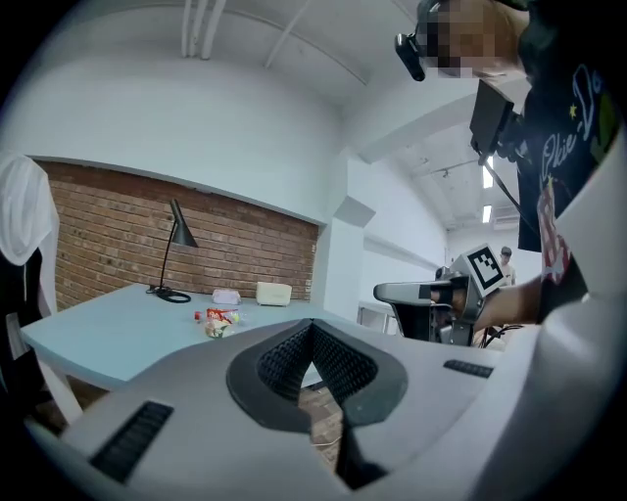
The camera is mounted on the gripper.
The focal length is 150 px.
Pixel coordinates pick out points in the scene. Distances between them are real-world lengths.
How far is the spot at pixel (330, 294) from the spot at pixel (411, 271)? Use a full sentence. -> Taking depth into account, the spot at pixel (330, 294) and the spot at pixel (411, 271) are 2.175 m apart.
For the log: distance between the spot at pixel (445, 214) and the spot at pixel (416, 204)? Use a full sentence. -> The segment joining the spot at pixel (445, 214) and the spot at pixel (416, 204) has a length of 2.067 m.
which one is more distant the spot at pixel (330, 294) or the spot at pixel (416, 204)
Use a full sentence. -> From the camera's viewpoint, the farther of the spot at pixel (330, 294) and the spot at pixel (416, 204) is the spot at pixel (416, 204).
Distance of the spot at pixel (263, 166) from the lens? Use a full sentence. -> In camera coordinates, the spot at pixel (263, 166) has a depth of 0.936 m.
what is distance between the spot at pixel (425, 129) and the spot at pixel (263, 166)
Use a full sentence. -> A string stretched from the spot at pixel (425, 129) to the spot at pixel (263, 166) would measure 1.268 m.
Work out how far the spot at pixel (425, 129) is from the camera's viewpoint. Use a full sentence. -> In camera coordinates, the spot at pixel (425, 129) has a depth of 0.780 m.
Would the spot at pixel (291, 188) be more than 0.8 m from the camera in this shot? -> yes
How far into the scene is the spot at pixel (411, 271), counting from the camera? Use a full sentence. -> From the lens, the spot at pixel (411, 271) is about 2.429 m away.
